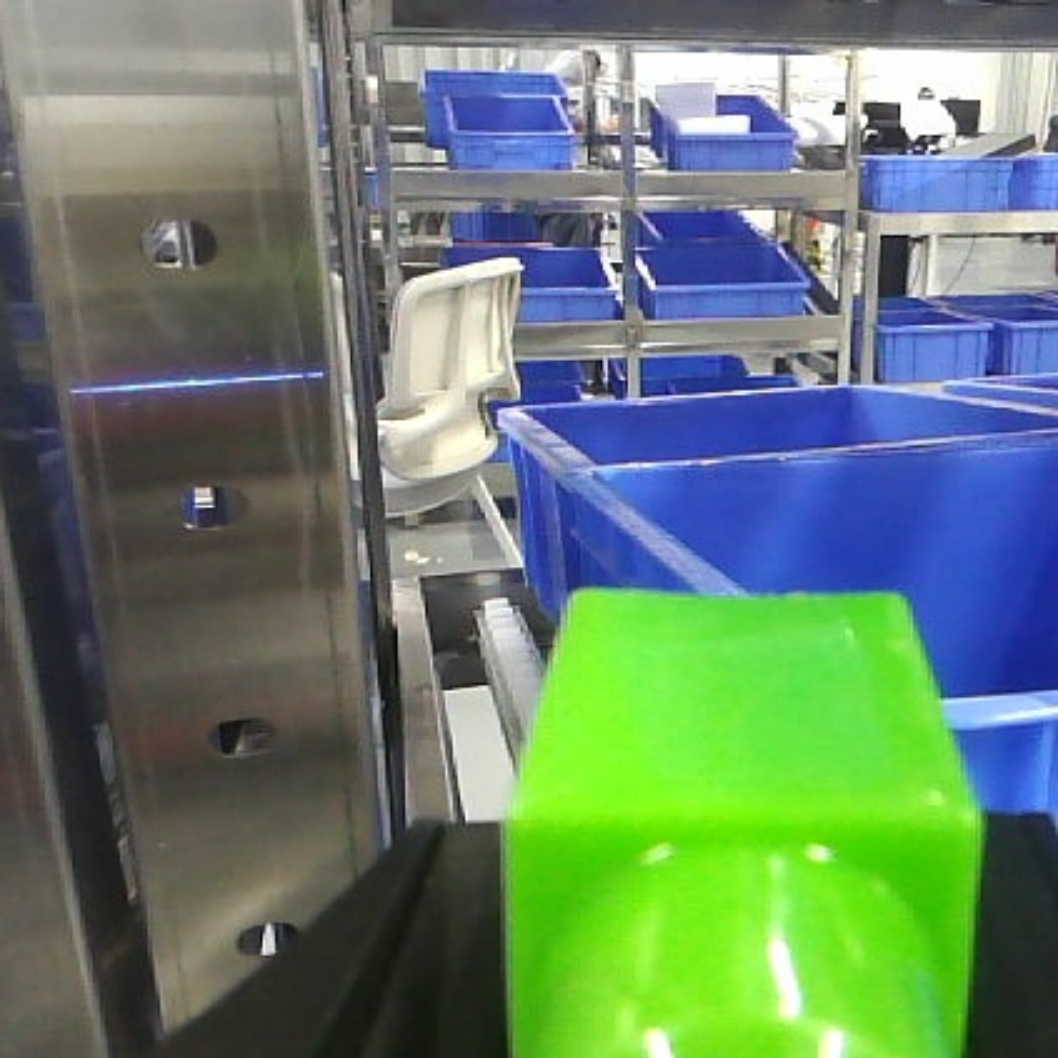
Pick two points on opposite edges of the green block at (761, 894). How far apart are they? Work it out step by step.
Physical size ≈ 3.3 cm
Edge pixels: (506, 894), (976, 894)
Apparent size = 976 - 506 = 470 px
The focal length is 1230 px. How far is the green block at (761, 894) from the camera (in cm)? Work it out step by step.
Distance = focal length × physical size / apparent size = 1230 × 3.3 / 470 = 8.6 cm
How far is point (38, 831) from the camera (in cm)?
24.2
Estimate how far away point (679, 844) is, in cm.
8.6
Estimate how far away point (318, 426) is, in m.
0.23
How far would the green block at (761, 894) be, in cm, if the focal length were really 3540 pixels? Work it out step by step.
Distance = focal length × physical size / apparent size = 3540 × 3.3 / 470 = 24.9 cm
